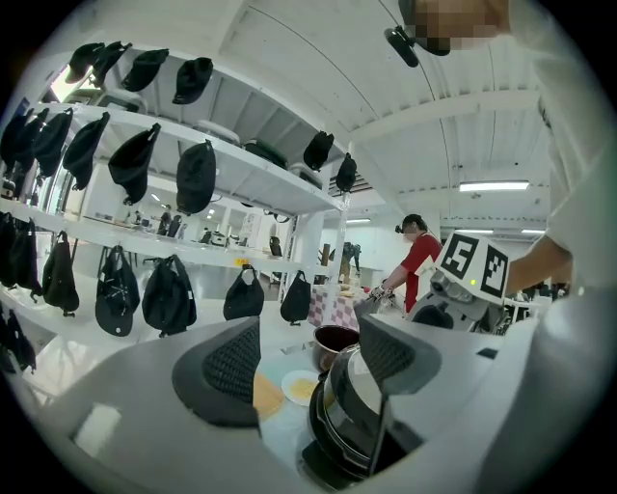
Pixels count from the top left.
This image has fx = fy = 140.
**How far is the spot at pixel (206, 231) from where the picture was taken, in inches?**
Approximately 174.4 inches

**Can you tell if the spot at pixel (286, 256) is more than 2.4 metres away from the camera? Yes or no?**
No

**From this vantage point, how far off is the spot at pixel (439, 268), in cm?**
Approximately 16.4 centimetres

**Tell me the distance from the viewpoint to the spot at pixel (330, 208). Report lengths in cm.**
Approximately 97.4 centimetres

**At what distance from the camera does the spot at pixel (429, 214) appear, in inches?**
Approximately 135.3 inches

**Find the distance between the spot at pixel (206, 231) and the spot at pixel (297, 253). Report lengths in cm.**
Approximately 469.4 centimetres

